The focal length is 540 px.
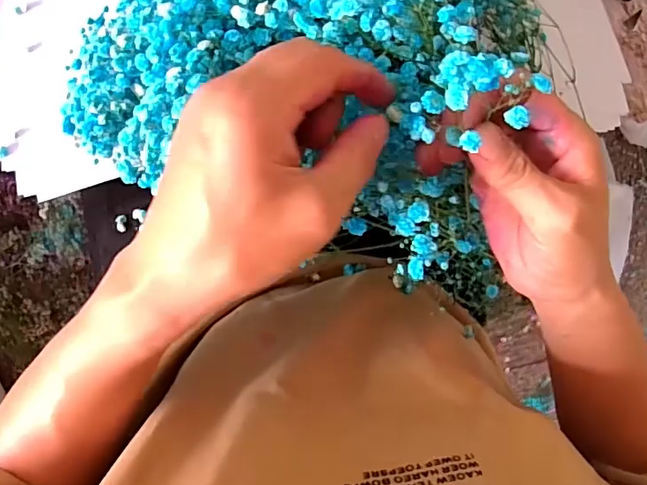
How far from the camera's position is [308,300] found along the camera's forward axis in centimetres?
35.3

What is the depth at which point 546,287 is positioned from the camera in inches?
10.72

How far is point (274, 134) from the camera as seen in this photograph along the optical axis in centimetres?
19.7

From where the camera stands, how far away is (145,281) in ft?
0.695

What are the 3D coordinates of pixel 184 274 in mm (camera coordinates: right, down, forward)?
(-54, 12, 205)

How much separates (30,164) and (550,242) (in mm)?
406

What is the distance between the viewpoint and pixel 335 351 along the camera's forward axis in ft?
1.010

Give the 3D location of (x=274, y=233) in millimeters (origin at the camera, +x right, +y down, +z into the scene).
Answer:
(-18, -4, 202)

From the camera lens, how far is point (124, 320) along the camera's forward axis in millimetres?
217

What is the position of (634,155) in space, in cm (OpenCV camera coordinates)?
(84.7, -25.6, 129.2)

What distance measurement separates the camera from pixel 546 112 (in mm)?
247

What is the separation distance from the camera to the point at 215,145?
0.648ft

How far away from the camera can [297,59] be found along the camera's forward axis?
0.209 metres
